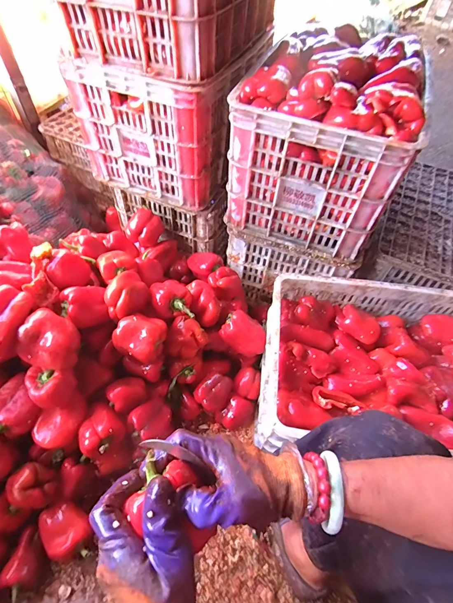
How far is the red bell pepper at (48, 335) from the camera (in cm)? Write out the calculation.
Edge pixels: (17, 339), (80, 339)
True size ≈ 11.8 cm
Size in pixels = 80 - 17 = 63 px
Focal length ≈ 320 px
Depth = focal length × true size / size in pixels = 320 × 11.8 / 63 = 59.9 cm
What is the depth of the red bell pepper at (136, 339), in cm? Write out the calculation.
Edge pixels: (113, 330), (163, 347)
True size ≈ 11.5 cm
Size in pixels = √((163 - 113)² + (347 - 330)²) = 53 px
Depth = focal length × true size / size in pixels = 320 × 11.5 / 53 = 69.4 cm
